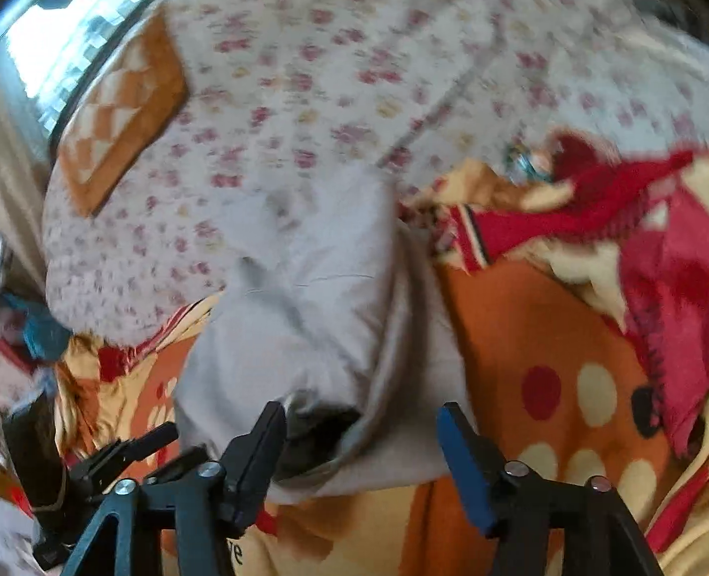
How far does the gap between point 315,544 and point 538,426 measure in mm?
167

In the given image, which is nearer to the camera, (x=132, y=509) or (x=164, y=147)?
(x=132, y=509)

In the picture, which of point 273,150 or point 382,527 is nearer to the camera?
point 382,527

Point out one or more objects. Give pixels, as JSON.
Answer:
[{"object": "bright window", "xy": [55, 62]}]

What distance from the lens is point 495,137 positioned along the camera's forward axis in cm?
31.6

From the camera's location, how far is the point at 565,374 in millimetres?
151

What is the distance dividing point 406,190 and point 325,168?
10.5 centimetres

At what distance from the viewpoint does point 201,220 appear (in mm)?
434

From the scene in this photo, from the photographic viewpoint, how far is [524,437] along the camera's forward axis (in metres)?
0.140

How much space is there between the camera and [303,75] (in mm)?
345

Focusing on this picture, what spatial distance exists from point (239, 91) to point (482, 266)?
0.400 metres

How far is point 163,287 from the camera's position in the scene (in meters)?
0.498

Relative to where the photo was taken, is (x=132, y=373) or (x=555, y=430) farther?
(x=132, y=373)

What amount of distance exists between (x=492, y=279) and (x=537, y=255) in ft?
0.150

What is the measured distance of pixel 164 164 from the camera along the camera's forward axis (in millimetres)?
415

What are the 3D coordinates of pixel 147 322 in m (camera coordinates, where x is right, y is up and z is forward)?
(-0.443, -0.058, 0.547)

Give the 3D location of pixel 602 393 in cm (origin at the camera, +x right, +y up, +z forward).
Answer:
(15.0, -5.7, 13.2)

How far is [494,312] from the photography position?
0.210m
